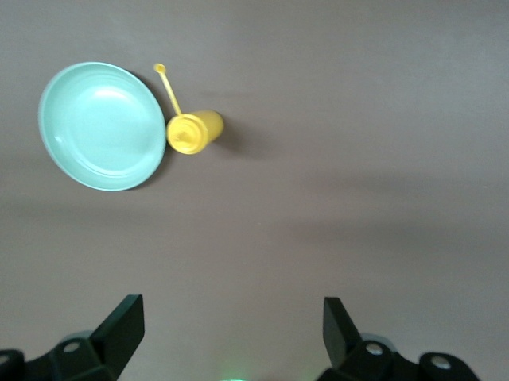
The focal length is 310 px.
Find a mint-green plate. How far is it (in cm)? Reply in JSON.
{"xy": [101, 119], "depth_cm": 49.5}
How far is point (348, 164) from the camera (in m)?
0.50
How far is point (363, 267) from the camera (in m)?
0.55
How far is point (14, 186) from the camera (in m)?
0.54
